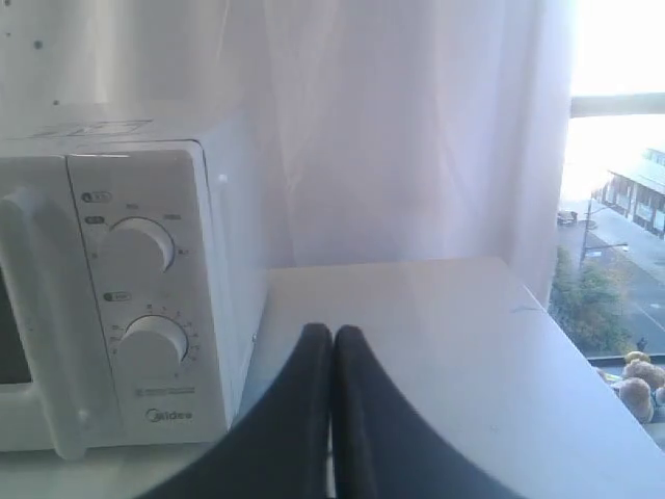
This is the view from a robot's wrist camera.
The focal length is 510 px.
What is the depth value of the spot at pixel (311, 341)?
[A] 0.105 metres
[B] 0.054 metres
Answer: [A]
Roughly how far is the spot at pixel (311, 341) from the spot at pixel (391, 366) in the actual scene?
[A] 0.223 metres
[B] 0.355 metres
Answer: [B]
Give the 3D distance separating the spot at pixel (324, 356) and the spot at pixel (308, 373). Answer in m.
Answer: 0.008 metres
Need depth of the spot at pixel (391, 366) from the camera.
[A] 0.625 metres
[B] 0.442 metres
Answer: [B]
From the camera's point of view, which is nearer: the spot at pixel (233, 466) or the spot at pixel (308, 373)?
[A] the spot at pixel (233, 466)
[B] the spot at pixel (308, 373)
Answer: [A]
